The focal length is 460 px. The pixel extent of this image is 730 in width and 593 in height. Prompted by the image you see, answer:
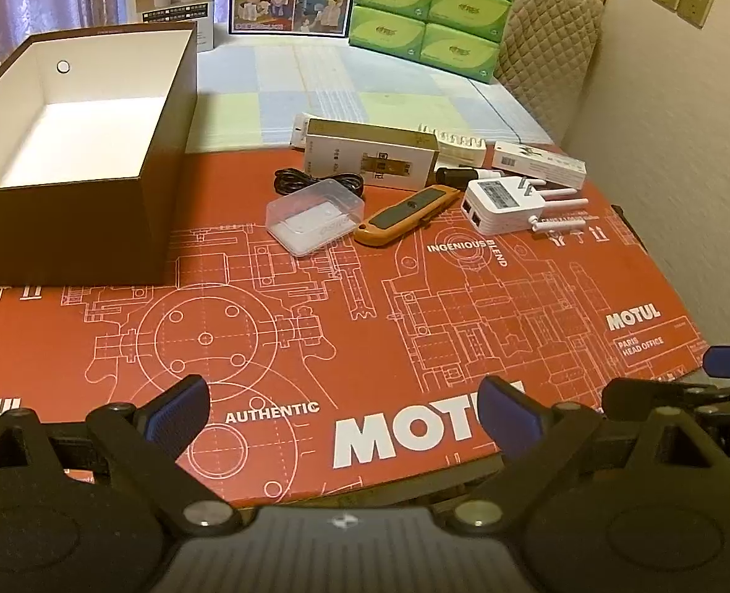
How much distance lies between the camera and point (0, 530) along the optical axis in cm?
4.5

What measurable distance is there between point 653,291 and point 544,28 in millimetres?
739

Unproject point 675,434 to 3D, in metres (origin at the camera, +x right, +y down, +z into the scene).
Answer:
(0.067, 0.031, 0.080)

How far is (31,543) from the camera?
45 millimetres

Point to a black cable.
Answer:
[297, 181]

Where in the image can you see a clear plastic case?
[315,217]

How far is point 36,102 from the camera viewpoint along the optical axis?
0.482m

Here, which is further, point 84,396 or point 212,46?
point 212,46

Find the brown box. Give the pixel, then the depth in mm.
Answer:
[49, 223], 293 mm

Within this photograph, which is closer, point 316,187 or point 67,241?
point 67,241

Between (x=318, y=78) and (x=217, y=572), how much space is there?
71.1 cm

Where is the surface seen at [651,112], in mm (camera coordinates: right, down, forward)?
(702, -431, 895)

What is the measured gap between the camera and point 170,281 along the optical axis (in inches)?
14.98

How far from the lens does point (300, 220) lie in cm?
43.0

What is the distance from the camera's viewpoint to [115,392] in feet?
1.005

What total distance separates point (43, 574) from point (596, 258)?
557 millimetres

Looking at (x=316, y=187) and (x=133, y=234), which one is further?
(x=316, y=187)

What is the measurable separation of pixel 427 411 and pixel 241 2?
2.438ft

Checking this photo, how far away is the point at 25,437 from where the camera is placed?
72 millimetres

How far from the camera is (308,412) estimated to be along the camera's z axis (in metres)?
0.329
